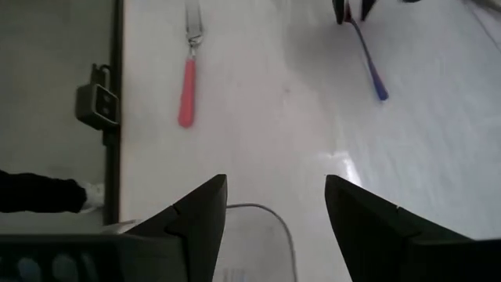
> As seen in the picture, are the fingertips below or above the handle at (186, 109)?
below
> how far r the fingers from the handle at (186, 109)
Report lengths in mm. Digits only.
257
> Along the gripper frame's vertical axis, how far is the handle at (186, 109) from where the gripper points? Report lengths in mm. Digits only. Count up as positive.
-21
